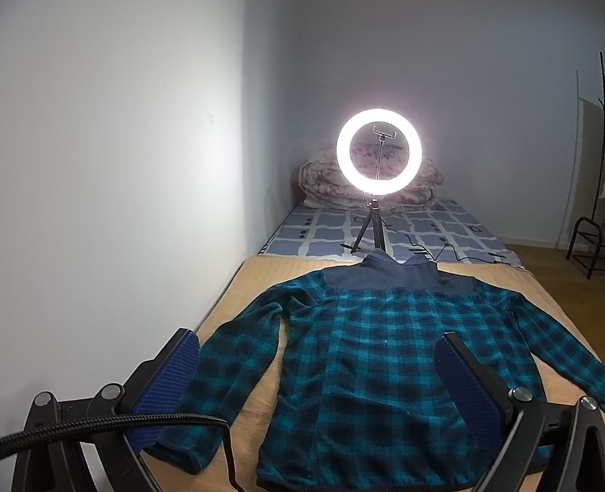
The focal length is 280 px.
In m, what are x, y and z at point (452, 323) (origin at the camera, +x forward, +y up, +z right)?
(0.563, -0.175, 0.342)

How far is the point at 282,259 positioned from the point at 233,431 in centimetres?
57.4

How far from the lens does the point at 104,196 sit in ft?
1.07

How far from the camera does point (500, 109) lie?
1.44m

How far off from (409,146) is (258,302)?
627mm

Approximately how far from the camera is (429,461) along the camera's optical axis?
0.891 feet

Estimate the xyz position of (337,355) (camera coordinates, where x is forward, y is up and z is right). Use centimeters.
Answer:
(47.6, -19.6, 6.2)

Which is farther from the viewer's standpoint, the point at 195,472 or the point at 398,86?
the point at 398,86

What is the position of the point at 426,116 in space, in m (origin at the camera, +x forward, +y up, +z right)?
(1.600, 0.869, 0.810)

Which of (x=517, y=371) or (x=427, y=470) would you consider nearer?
(x=427, y=470)

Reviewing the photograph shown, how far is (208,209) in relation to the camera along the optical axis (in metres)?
0.64

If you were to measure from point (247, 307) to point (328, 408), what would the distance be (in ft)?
0.99

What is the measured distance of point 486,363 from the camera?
1.410 feet

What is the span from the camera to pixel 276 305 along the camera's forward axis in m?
0.60

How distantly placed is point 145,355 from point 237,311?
0.26 meters

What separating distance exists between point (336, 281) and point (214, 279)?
0.32m

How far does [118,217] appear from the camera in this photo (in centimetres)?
35.9

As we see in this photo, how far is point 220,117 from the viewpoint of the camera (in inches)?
25.46

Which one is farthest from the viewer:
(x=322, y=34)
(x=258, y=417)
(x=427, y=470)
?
(x=322, y=34)

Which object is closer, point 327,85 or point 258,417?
point 258,417

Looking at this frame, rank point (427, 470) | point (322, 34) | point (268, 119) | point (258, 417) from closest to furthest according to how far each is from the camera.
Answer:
point (427, 470)
point (258, 417)
point (268, 119)
point (322, 34)

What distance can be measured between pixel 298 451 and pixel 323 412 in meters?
0.08

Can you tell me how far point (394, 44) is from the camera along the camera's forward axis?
1432 millimetres
